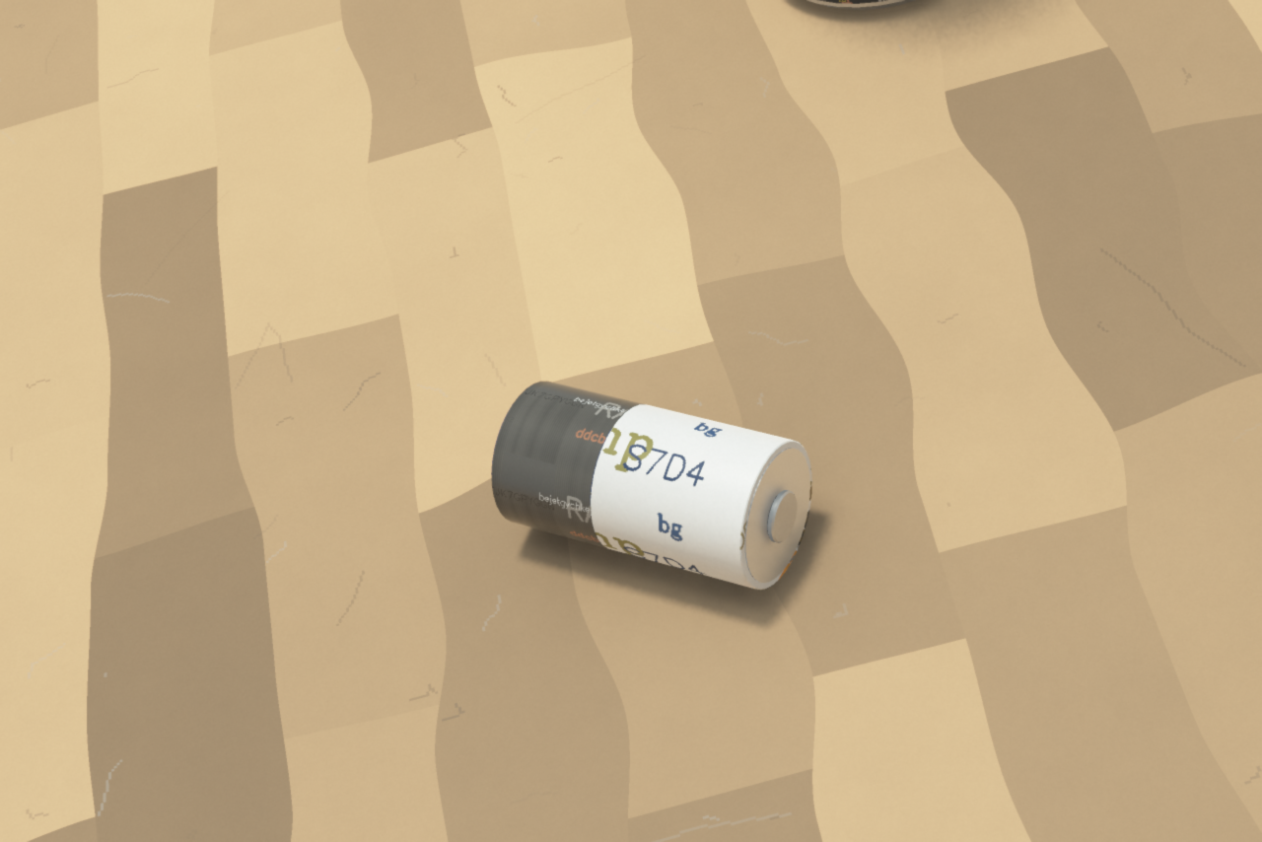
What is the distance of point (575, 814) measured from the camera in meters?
0.408

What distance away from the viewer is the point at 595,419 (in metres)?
0.431

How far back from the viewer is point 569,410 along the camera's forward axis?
43.4 centimetres

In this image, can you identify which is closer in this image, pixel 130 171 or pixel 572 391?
pixel 572 391

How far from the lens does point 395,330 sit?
19.55 inches

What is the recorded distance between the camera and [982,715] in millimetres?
403

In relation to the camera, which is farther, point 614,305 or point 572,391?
point 614,305

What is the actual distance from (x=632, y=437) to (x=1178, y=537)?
0.093 m

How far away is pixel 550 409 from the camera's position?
1.427 feet

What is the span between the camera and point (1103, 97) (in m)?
0.496

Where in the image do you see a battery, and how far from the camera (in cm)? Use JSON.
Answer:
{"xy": [653, 483], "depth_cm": 42.1}

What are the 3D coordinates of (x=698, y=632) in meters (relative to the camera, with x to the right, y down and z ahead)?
(0.012, 0.036, 0.428)

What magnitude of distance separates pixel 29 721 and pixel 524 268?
0.131 m

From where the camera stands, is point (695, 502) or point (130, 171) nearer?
point (695, 502)

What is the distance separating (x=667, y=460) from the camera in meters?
0.421

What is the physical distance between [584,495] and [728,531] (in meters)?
0.028

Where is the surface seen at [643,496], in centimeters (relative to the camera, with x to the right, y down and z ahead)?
(0.2, 1.3, 42.2)
